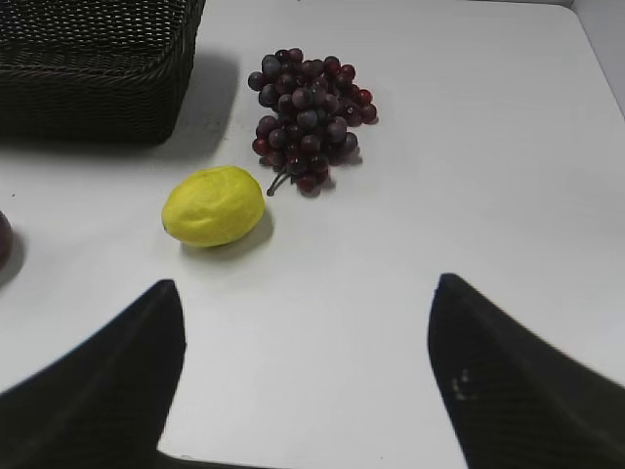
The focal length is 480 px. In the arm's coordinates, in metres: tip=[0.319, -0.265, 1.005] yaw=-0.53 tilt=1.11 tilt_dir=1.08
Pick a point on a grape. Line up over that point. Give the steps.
Grape: pixel (310, 118)
Spot straight below the gripper: below the picture
Offset right in the picture ≈ -0.005 m
Offset up in the picture ≈ 0.272 m
Picture right, in the arm's axes = (cos(yaw), sin(yaw)) = (cos(-0.53), sin(-0.53)) = (0.863, -0.506)
Picture up, in the arm's axes = (-sin(yaw), cos(yaw)) = (0.506, 0.863)
Move = offset right × picture right + offset up × picture up = -0.005 × (0.863, -0.506) + 0.272 × (0.506, 0.863) = (0.133, 0.237) m
Goal = tip + move = (0.319, -0.265) + (0.133, 0.237) = (0.452, -0.028) m
Distance to move = √(0.133² + 0.237²) = 0.272 m
Lined up before the move (within 0.02 m)? 0.272 ≥ 0.02, so no
